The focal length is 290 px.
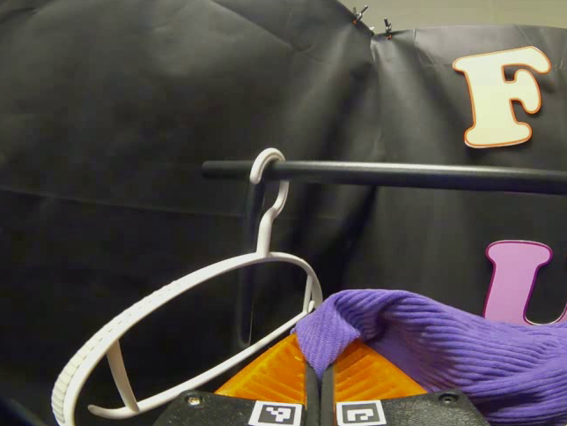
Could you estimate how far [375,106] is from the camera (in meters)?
0.736

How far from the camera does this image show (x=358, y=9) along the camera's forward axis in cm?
81.7

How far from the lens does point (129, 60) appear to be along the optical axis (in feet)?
0.861

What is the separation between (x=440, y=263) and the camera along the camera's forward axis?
0.539 metres

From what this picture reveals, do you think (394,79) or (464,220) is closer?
(464,220)

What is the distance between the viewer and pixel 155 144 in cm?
30.3

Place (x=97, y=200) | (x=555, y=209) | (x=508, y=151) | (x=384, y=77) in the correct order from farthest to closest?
(x=384, y=77) → (x=508, y=151) → (x=555, y=209) → (x=97, y=200)

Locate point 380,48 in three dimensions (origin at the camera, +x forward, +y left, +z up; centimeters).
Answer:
(81.4, -33.5, 68.0)

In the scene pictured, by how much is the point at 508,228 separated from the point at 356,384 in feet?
1.877

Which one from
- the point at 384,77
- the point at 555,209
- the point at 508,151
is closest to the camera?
the point at 555,209

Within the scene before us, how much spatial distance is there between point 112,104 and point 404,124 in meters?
0.680

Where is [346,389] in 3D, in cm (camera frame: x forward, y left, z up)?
(8.0, -1.9, -7.2)

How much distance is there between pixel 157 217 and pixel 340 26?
0.796m

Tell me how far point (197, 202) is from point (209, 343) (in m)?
0.239

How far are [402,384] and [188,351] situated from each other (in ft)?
1.232

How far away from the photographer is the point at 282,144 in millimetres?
474

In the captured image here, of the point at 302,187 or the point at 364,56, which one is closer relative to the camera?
the point at 302,187

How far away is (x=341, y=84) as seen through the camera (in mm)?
627

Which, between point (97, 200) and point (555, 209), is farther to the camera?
point (555, 209)

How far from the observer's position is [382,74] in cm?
77.2

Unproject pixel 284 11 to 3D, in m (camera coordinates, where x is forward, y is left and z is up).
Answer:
(0.480, 0.016, 0.507)

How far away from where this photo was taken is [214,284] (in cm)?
37.4

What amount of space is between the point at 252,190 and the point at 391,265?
51.0 centimetres
